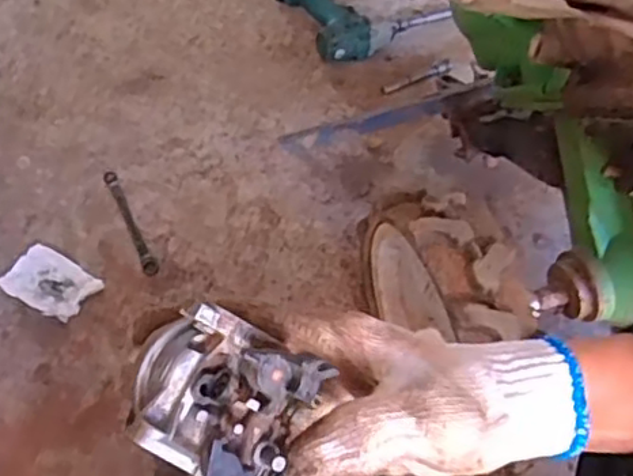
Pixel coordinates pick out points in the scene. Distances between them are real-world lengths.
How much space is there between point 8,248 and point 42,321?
159 mm

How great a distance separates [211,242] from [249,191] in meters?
0.115

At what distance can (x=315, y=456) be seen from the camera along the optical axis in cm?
28.6

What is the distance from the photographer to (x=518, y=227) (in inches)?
43.45

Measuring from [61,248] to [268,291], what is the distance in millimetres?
317

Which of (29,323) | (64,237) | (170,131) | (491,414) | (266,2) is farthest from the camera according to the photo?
(266,2)

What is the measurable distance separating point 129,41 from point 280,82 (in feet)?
1.018

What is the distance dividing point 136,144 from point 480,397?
3.282 feet

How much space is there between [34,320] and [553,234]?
73.0cm

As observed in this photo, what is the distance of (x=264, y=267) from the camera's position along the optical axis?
1068 mm

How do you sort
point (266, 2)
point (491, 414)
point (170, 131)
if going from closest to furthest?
point (491, 414)
point (170, 131)
point (266, 2)

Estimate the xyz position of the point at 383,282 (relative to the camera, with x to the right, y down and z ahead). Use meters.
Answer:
(0.080, 0.053, 0.912)

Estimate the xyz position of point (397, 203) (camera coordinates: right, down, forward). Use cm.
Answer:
(8.3, -3.6, 78.5)

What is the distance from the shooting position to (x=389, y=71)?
4.369ft

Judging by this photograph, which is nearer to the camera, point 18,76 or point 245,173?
point 245,173

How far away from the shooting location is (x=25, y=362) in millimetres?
977

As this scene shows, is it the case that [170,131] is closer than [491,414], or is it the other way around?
[491,414]

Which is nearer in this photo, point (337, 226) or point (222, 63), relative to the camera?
point (337, 226)

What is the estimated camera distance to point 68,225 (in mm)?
1123

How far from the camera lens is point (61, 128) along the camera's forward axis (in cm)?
124.8

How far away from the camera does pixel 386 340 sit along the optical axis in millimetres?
323

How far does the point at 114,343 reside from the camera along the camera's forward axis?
99.8 centimetres

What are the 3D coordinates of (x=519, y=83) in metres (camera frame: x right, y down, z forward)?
(0.226, -0.172, 0.851)
